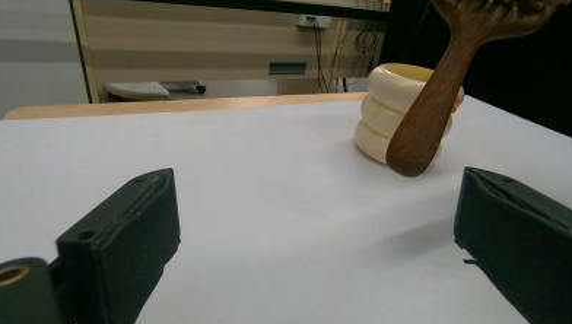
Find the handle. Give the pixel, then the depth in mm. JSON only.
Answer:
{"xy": [429, 113], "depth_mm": 216}

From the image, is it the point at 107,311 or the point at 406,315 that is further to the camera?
the point at 406,315

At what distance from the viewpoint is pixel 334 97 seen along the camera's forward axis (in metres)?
0.61

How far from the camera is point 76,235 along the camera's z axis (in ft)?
0.20

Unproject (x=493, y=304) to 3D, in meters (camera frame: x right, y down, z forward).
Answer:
(0.141, 0.096, 0.214)

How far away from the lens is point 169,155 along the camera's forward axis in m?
0.32

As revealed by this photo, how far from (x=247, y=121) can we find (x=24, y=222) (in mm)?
259

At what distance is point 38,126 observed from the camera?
0.34m

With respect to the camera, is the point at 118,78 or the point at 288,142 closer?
the point at 288,142

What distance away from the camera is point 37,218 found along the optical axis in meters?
0.23

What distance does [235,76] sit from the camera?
1560mm

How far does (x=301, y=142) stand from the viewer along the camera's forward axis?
0.39 meters

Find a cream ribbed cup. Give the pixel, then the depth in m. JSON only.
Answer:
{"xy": [388, 113], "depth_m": 0.337}

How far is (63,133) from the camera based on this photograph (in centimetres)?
33.3

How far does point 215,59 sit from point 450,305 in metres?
1.45

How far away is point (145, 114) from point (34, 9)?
1.03m

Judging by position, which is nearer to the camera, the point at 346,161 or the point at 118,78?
the point at 346,161

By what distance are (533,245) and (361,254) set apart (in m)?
0.18

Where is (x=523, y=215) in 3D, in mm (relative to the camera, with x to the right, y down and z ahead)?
(54, 12, 72)
